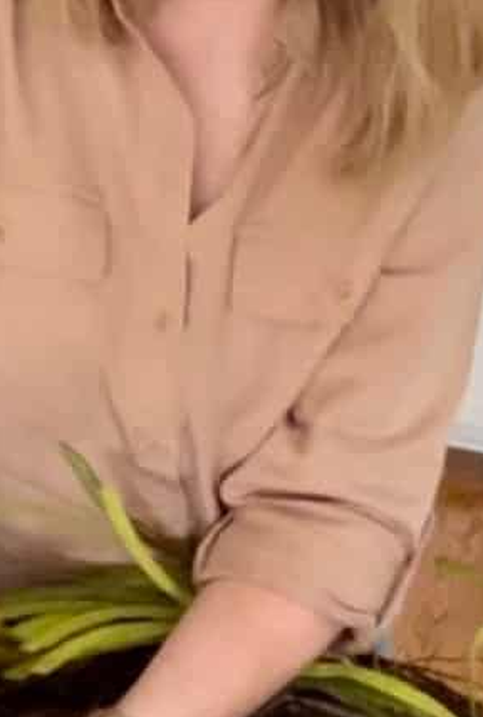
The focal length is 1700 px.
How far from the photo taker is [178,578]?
847mm

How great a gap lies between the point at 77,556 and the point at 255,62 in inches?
11.7

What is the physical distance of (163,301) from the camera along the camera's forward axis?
96cm

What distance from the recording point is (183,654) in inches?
29.6

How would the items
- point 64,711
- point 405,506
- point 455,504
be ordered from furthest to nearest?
point 455,504 > point 405,506 > point 64,711

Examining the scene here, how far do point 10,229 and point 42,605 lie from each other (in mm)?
272

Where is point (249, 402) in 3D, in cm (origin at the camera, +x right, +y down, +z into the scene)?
(0, 3, 98)

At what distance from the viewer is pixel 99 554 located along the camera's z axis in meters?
0.93

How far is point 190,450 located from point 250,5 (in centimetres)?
25

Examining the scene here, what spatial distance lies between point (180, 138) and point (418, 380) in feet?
0.62

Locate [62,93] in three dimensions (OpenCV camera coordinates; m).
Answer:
(-0.10, -0.15, 0.96)

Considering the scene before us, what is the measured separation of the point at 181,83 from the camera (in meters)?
0.98

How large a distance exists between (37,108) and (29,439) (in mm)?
187

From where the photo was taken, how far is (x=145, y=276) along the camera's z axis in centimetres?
96

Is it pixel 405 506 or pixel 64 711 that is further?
pixel 405 506

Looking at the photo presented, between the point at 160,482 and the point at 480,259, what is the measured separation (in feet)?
0.73

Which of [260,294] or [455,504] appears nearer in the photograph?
[260,294]

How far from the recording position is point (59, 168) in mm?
962

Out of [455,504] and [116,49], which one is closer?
[116,49]

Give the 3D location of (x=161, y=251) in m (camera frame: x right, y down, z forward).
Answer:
(-0.04, -0.06, 0.96)

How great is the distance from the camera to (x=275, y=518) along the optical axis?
0.90 m

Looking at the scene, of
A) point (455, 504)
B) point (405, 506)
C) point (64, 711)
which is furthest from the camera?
point (455, 504)

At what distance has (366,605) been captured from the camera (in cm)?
87
